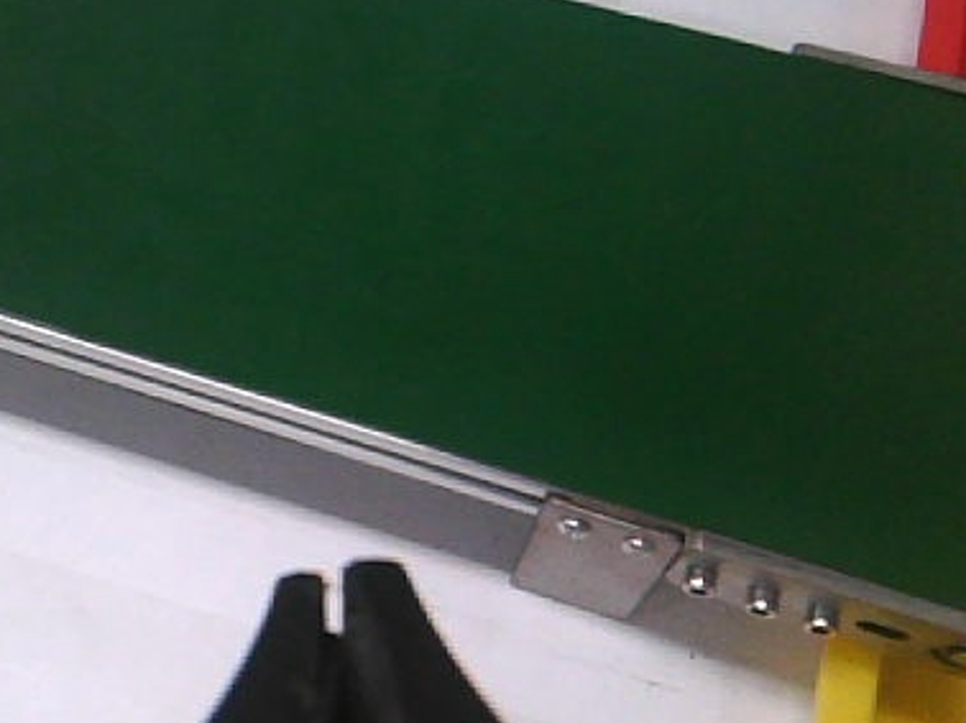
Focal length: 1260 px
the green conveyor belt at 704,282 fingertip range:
23.5 cm
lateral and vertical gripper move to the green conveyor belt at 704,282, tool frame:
right 9.3 cm and down 3.4 cm
